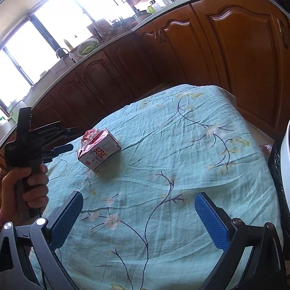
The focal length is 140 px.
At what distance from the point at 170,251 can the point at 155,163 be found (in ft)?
0.45

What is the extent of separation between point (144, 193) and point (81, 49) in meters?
1.91

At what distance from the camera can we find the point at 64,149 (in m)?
0.30

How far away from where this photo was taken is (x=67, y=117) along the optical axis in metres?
1.34

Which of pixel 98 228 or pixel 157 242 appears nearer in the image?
pixel 157 242

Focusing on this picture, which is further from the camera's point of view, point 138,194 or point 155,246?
point 138,194

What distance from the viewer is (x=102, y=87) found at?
4.335ft

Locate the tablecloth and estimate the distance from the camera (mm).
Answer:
(157, 142), 250 mm

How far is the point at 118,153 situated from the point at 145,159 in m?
0.07

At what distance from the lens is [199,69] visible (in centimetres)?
76.6

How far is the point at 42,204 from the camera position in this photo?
6.61 inches

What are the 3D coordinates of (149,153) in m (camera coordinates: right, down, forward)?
(0.007, 0.015, 0.242)

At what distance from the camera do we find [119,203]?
19.8 centimetres

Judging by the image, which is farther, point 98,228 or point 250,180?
point 98,228

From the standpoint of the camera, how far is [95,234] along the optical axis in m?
0.17

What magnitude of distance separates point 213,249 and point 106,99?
1.52 meters

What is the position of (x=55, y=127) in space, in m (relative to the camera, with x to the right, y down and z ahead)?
(-0.160, -0.033, 0.206)

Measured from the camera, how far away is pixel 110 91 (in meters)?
1.37
